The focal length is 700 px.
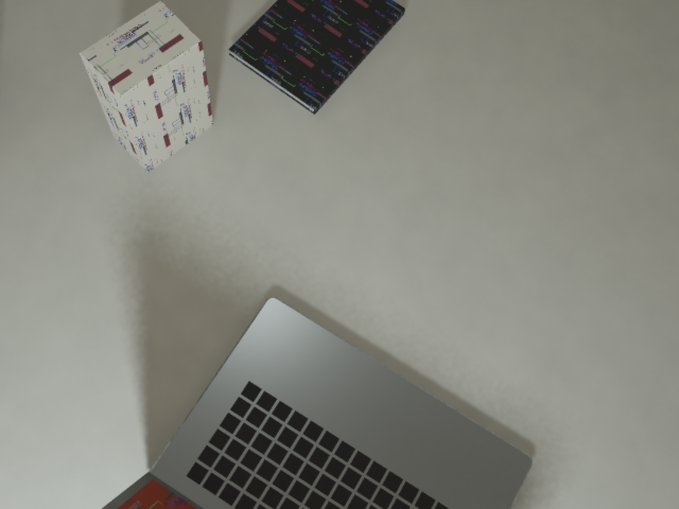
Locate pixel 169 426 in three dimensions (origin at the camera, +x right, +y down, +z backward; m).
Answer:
(-0.175, 0.177, -0.720)

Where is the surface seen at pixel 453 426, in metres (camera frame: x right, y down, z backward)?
(0.120, 0.181, -0.737)

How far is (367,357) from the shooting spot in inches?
29.62

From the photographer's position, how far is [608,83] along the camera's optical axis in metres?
0.92

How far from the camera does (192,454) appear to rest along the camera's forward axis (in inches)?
27.63

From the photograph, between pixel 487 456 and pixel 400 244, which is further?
pixel 400 244

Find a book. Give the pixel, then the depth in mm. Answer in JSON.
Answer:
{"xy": [314, 44], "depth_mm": 881}

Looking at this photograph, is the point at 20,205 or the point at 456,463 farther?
the point at 20,205

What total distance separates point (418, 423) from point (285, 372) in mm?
149

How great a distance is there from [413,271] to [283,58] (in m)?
0.31

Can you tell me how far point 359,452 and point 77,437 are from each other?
284 mm

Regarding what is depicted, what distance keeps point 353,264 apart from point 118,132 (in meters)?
0.30

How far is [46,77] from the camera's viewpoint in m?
0.84

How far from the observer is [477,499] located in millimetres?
715

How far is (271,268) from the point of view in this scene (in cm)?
78.8

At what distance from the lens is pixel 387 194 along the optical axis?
83.3 cm

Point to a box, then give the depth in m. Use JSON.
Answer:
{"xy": [151, 85], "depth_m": 0.682}

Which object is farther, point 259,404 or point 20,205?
point 20,205

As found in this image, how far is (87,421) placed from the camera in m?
0.71
